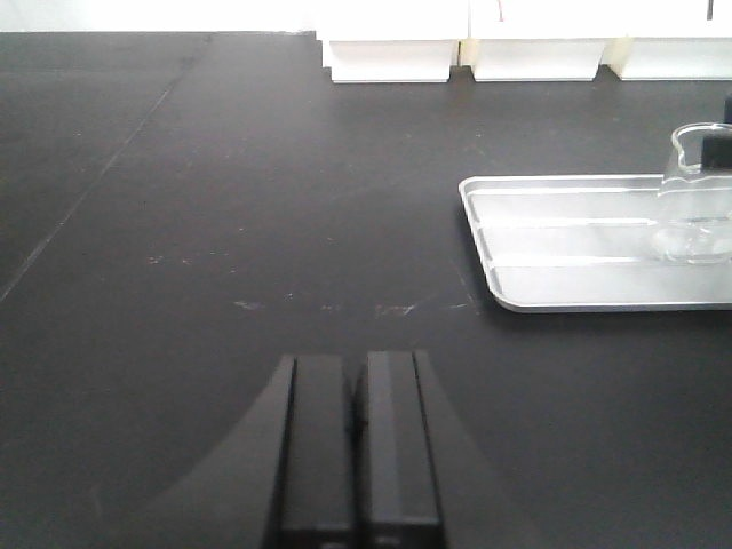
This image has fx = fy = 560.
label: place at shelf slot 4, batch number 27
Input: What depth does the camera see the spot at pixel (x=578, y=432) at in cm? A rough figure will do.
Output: approximately 26 cm
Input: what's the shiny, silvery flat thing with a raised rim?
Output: a metal tray
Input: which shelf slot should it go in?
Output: it should go in shelf slot 4.
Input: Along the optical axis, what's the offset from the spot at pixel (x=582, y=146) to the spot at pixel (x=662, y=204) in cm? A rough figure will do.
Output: approximately -14 cm
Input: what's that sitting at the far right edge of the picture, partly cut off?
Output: it's a clear glass beaker.
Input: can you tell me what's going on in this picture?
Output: a dark gripper points out over a black tabletop with a metal tray and a clear beaker on the right, and some white bins along the back.
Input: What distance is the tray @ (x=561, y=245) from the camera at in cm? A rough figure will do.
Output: approximately 37 cm
